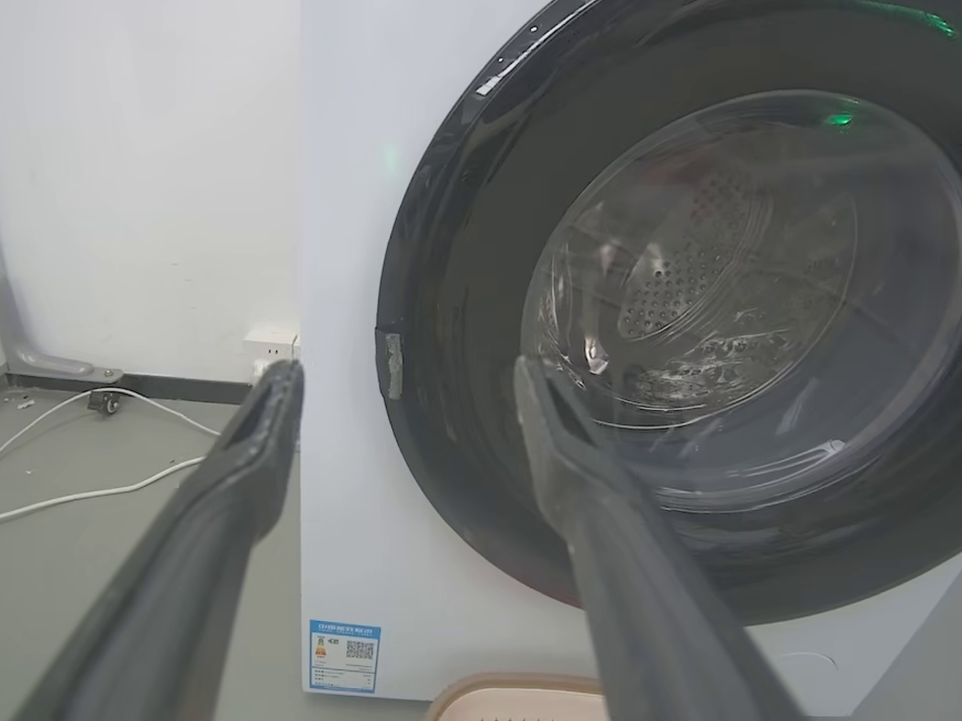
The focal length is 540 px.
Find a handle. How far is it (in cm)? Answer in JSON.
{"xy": [696, 695], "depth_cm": 4.7}
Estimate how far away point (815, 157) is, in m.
0.336
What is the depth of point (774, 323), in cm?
41.0
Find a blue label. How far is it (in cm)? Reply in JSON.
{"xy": [344, 645], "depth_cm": 52.9}
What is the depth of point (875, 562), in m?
0.396
